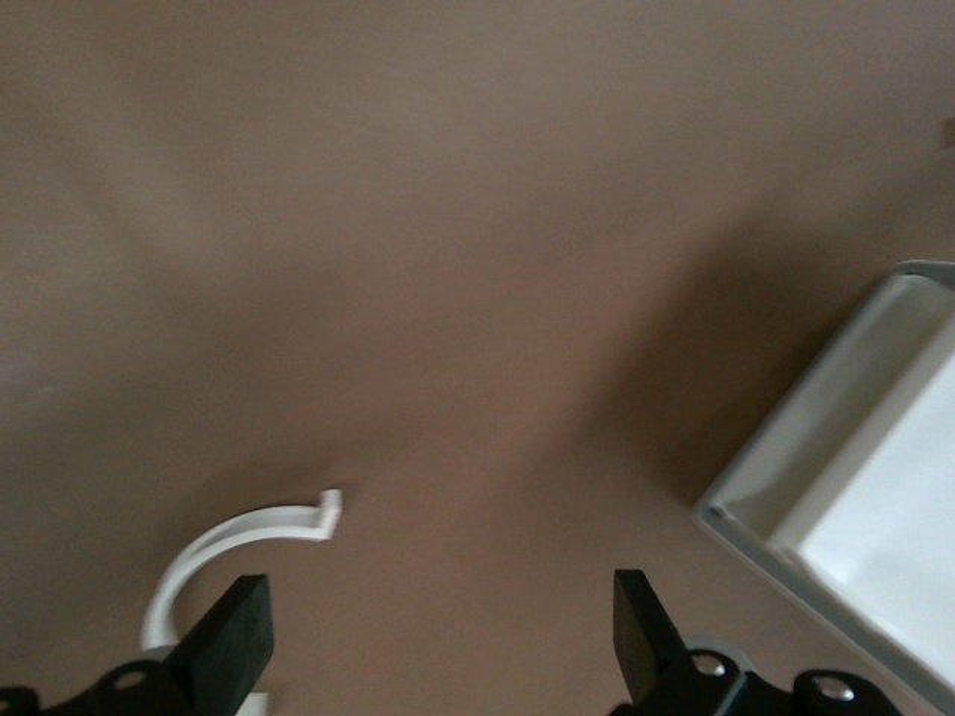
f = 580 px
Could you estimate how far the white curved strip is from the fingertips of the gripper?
10.0 inches
